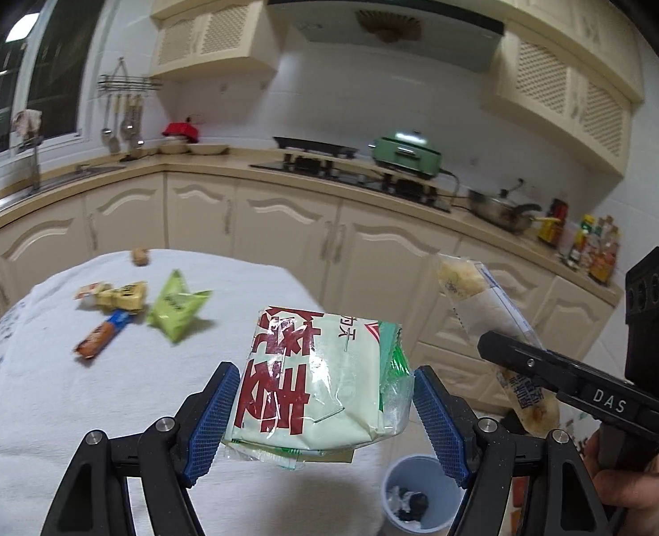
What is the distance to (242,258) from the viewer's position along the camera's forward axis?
3.604 ft

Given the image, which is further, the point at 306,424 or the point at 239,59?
the point at 239,59

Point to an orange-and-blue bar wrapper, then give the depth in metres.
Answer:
(103,333), 0.225 metres

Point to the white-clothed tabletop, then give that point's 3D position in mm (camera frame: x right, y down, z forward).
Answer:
(103, 407), at (-200, 117, 162)

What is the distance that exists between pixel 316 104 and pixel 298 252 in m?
0.85

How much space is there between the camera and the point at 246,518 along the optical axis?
0.12 meters

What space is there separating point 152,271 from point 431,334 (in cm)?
94.1

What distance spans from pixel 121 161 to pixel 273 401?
1.60 metres

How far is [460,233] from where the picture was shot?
32.27 inches

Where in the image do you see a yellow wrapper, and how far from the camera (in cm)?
(122, 297), 26.9 cm

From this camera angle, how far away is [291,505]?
138 mm

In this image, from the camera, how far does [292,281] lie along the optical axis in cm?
40.3

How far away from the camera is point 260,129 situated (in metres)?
1.41

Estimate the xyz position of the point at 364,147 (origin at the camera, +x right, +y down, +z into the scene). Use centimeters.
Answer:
(17.9, -61.3, 132.4)

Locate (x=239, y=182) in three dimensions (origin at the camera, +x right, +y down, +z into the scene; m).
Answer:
(-0.330, -0.322, 0.967)

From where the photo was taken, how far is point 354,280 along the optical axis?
1.00 meters

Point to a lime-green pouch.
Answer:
(175, 306)

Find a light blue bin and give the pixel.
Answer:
(418, 492)

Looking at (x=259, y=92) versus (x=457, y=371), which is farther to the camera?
(x=259, y=92)

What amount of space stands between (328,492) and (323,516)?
0.065ft

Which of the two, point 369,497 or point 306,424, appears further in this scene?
point 369,497

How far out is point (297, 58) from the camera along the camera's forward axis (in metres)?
1.20
